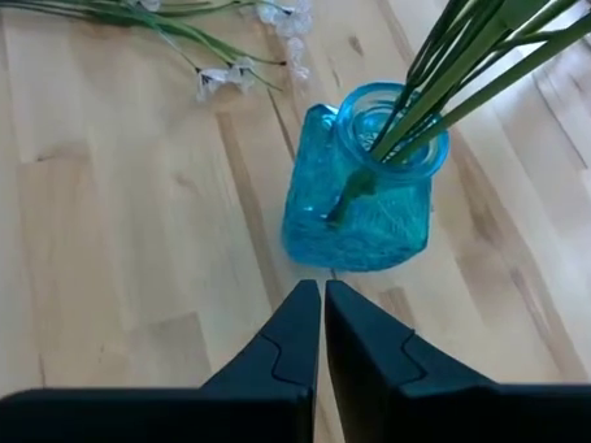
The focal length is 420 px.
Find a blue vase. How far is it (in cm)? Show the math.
Location: (377, 238)
Opposite edges: (295, 161), (430, 191)
Size in pixels = √((430 - 295)² + (191 - 161)²) = 138 px
Real size ≈ 6.4 cm
Distance = focal length × real size / size in pixels = 420 × 6.4 / 138 = 19.5 cm
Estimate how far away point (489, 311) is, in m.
0.281
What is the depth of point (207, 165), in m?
0.287
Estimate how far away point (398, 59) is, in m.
0.346
